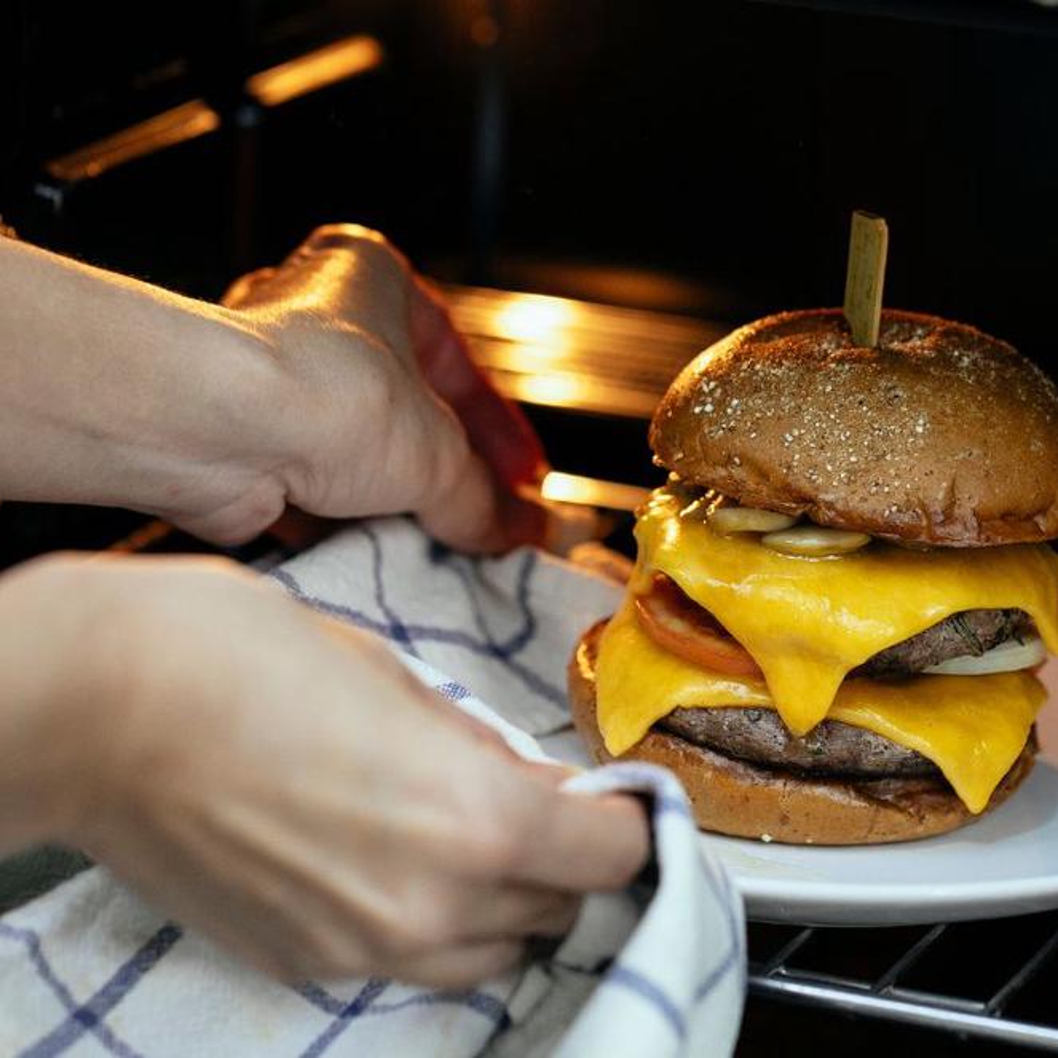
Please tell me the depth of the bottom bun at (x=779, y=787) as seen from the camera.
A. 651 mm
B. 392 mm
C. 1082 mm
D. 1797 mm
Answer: A. 651 mm
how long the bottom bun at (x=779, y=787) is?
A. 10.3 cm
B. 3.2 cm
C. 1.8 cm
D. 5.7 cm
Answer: A. 10.3 cm
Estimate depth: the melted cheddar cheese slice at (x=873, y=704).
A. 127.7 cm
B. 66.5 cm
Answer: B. 66.5 cm
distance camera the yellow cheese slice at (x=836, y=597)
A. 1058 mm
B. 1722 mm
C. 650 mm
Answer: C. 650 mm
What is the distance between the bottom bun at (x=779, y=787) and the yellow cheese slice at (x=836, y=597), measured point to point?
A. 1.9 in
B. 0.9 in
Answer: A. 1.9 in
